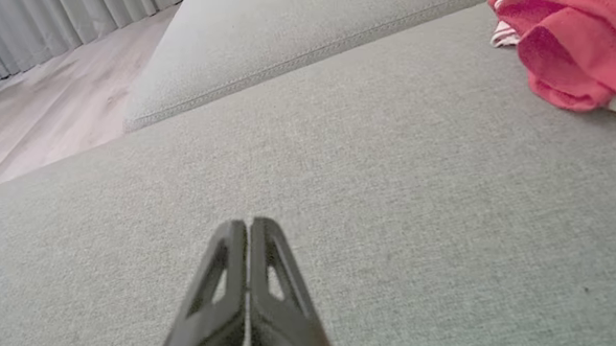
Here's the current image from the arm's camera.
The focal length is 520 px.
1. What's the camera depth reading for the spot at pixel (445, 274) in m?
0.21 meters
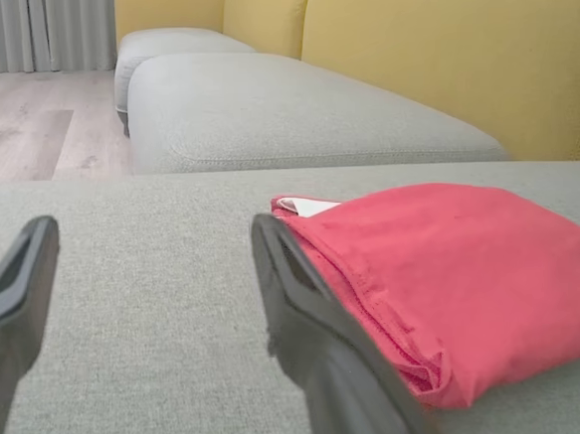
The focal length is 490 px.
2. What's the camera depth reading for the spot at pixel (346, 1) in m?
1.44 meters
